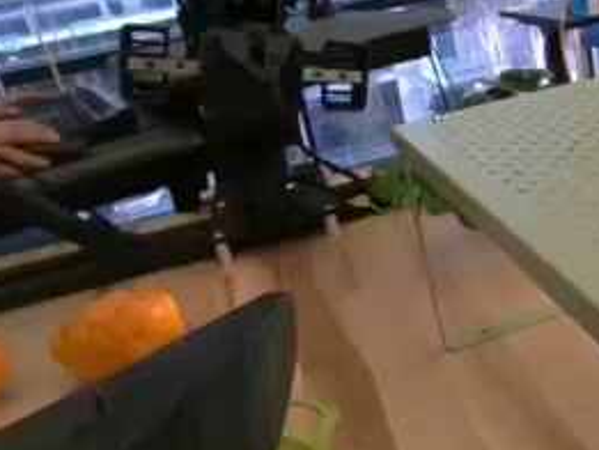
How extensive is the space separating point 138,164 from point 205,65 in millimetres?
504

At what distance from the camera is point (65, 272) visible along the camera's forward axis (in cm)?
78.8

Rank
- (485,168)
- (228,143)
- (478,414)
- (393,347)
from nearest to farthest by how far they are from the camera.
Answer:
(485,168)
(478,414)
(393,347)
(228,143)

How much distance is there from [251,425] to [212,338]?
1.2cm

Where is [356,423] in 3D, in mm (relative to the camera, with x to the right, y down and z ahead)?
(35, 115, 438)

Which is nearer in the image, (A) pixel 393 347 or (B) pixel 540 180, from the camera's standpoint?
(B) pixel 540 180

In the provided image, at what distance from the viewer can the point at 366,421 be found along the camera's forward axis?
1.436 ft

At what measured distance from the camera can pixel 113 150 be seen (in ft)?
3.515

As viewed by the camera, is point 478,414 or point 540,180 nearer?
point 540,180

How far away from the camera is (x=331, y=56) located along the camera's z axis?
1.982 ft

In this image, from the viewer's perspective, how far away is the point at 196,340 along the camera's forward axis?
0.091 m

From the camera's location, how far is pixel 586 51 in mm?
2757

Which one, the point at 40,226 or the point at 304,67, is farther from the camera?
the point at 40,226

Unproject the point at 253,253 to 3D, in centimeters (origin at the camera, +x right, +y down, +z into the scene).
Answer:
(-3.9, 2.7, 74.8)

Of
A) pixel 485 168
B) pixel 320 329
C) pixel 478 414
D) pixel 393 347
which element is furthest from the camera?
pixel 320 329

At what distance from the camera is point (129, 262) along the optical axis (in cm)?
78.0

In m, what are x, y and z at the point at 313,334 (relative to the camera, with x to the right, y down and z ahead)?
(0.013, 0.079, 0.560)

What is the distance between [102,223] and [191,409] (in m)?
0.722

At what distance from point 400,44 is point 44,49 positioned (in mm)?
2956

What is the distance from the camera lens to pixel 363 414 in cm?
44.3

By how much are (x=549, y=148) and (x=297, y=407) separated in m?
0.230

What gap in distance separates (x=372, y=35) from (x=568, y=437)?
86.8cm

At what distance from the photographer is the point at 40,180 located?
1.020 m
